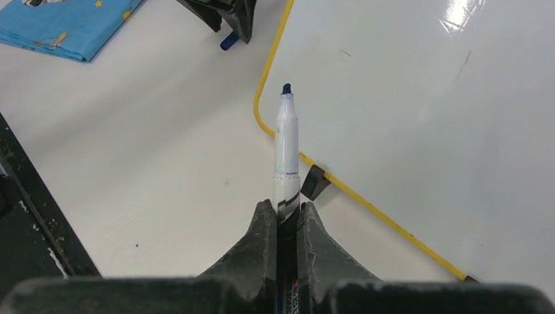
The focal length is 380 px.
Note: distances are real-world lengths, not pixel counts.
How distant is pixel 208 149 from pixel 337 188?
14.5 cm

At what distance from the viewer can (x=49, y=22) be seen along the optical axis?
20.87 inches

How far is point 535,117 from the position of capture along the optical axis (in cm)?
23.3

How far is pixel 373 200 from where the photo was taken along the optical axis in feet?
1.05

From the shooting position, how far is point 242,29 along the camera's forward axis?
43.4 centimetres

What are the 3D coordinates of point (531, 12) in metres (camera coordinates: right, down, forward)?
(0.155, -0.088, 0.222)

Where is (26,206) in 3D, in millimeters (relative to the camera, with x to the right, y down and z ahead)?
(-258, 52, 394)

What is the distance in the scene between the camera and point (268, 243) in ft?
0.32

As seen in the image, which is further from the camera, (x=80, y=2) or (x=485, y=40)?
(x=80, y=2)

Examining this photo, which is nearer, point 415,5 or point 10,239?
point 415,5

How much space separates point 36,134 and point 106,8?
19.8 cm

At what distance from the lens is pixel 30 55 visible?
512 millimetres

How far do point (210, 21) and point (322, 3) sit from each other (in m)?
0.20

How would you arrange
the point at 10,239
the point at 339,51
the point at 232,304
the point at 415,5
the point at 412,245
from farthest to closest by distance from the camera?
the point at 10,239, the point at 412,245, the point at 339,51, the point at 415,5, the point at 232,304

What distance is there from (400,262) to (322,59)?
18.9 cm

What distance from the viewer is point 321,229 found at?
0.11 metres

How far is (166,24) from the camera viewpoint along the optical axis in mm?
515

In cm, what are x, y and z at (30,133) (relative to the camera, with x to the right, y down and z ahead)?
(-28.5, -2.7, 44.5)

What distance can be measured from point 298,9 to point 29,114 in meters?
0.35

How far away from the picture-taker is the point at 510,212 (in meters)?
0.26

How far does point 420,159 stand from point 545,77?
0.10 m

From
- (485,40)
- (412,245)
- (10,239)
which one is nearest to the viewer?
(485,40)

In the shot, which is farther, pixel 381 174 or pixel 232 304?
pixel 381 174
